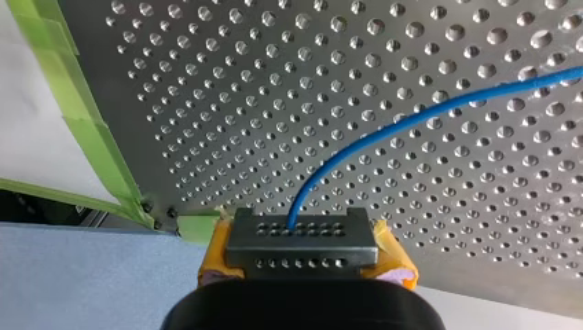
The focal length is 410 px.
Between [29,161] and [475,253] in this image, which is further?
[29,161]

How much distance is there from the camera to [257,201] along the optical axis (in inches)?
14.69

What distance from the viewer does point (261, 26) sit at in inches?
9.55

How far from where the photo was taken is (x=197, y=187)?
386mm

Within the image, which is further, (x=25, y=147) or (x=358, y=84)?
(x=25, y=147)

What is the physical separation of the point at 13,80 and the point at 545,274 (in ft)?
1.53

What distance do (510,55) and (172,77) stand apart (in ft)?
0.70

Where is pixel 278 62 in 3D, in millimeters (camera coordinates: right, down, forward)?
(-9, -71, 257)

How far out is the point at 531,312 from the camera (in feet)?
1.26

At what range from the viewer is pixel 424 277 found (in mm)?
385

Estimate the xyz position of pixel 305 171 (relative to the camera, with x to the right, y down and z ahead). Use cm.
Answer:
(1.0, -0.4, 32.4)

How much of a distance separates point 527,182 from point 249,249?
0.753ft

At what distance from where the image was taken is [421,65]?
0.759 ft

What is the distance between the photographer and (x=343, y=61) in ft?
0.80

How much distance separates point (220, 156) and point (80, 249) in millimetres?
265

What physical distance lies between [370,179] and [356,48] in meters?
0.11

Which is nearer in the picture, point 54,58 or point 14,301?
point 54,58

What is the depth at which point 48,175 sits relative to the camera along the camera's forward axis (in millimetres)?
454

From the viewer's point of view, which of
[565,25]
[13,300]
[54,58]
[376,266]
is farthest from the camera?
[13,300]

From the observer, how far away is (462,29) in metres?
0.21

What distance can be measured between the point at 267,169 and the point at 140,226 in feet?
0.71

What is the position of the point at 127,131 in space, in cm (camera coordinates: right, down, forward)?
(-14.1, -3.9, 35.3)

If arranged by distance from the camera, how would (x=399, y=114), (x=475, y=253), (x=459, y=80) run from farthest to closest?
(x=475, y=253) → (x=399, y=114) → (x=459, y=80)
